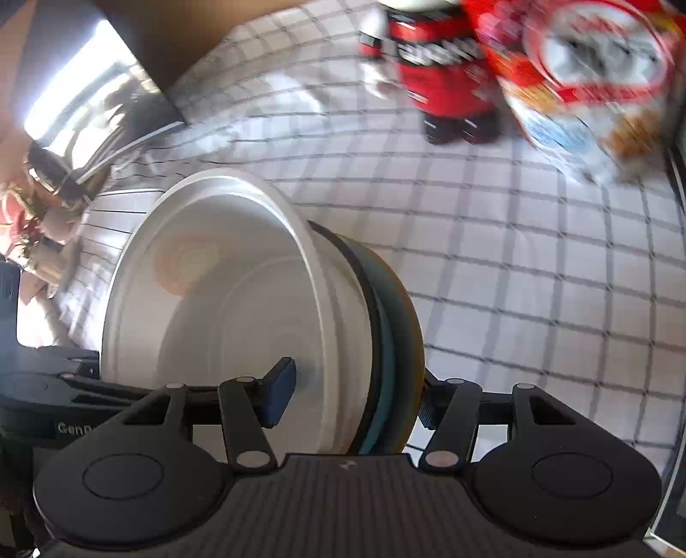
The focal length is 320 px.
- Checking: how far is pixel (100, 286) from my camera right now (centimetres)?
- 52.3 cm
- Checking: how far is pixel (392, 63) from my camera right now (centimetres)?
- 24.1 cm
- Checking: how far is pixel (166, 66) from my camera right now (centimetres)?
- 40.8 cm
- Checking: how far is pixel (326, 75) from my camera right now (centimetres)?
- 34.4 cm
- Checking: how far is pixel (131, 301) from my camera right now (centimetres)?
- 13.0 cm
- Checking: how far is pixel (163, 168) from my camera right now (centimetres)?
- 55.8 cm
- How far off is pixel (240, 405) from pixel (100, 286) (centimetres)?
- 66.3 cm
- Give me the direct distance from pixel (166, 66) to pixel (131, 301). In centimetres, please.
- 54.6 cm
